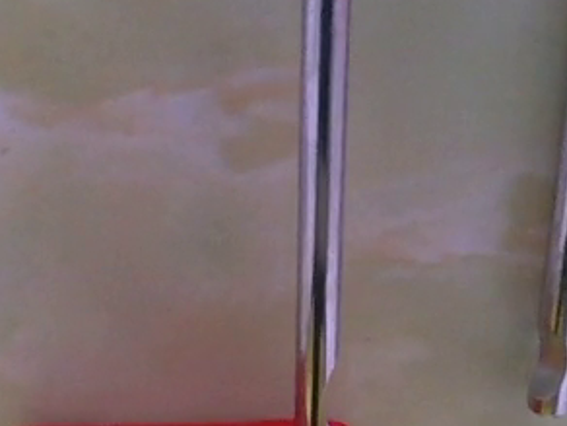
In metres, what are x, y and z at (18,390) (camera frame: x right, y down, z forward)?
(-0.029, 0.019, 0.080)

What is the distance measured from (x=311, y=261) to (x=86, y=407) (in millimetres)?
30

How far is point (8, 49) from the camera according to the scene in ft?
0.23

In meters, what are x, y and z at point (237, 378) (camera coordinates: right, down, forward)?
(-0.005, 0.018, 0.082)

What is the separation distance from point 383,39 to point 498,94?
1.2cm

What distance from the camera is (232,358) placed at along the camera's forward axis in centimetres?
8.1

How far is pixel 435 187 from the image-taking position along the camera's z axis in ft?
0.26

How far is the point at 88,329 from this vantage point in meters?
0.08

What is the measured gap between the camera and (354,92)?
7.6cm

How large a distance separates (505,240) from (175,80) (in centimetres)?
3.7

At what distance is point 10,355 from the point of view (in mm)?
79

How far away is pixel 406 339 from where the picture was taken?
0.08 metres

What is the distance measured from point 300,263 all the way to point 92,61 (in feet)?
0.09

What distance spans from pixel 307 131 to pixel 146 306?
0.96 inches

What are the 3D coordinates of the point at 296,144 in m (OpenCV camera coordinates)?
(0.001, -0.006, 0.077)

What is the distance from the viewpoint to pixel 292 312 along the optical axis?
3.18 inches

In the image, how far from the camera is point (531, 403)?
0.09 m
